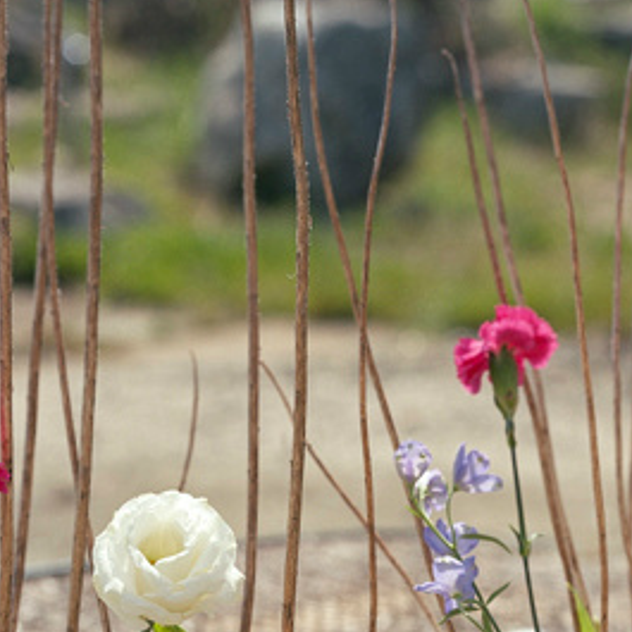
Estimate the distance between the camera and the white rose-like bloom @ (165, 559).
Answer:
Somewhere near 118.3 centimetres.
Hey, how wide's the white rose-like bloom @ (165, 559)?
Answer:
It's about 5.8 centimetres across.
